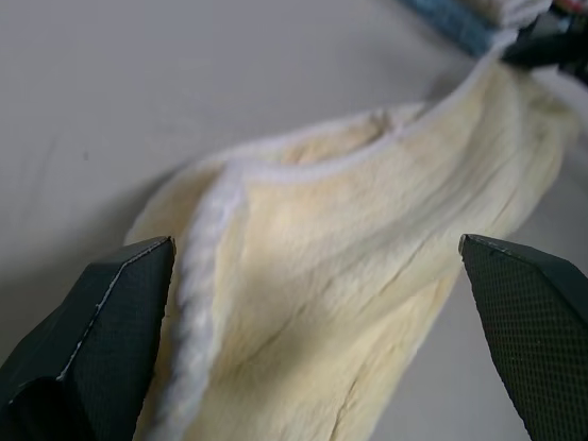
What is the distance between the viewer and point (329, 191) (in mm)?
188

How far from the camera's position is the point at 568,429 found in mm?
67

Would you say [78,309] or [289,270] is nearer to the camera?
[78,309]

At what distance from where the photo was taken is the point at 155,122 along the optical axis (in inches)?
7.56

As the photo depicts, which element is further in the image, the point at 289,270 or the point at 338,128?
the point at 338,128

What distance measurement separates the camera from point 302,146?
8.51 inches

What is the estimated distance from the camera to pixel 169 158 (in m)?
0.182

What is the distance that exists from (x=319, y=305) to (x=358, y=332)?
0.018 meters

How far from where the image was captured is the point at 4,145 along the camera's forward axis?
0.493 ft

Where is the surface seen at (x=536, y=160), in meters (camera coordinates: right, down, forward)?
(0.169, -0.042, 0.296)

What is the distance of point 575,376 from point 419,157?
0.190 metres

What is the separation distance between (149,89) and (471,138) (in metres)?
0.204

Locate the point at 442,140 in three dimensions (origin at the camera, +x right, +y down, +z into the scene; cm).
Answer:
(9.3, -5.0, 26.6)

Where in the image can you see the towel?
[366,276]

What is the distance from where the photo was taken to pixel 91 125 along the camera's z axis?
0.174 metres

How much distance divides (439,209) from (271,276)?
0.361 ft

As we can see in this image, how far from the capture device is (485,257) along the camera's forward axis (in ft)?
0.314

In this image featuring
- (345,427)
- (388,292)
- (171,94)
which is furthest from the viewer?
(171,94)
